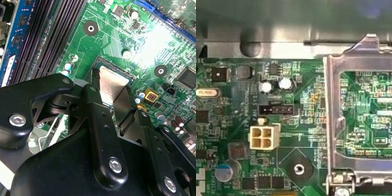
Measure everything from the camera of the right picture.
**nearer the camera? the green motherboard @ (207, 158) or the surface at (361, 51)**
The surface at (361, 51) is closer.

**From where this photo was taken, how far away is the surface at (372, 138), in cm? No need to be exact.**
16 cm.

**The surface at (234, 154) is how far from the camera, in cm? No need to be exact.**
17 cm or so.

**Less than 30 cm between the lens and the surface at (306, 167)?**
yes

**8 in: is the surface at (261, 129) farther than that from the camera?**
no

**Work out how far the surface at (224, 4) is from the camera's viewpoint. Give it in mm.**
Estimated at 109 mm.

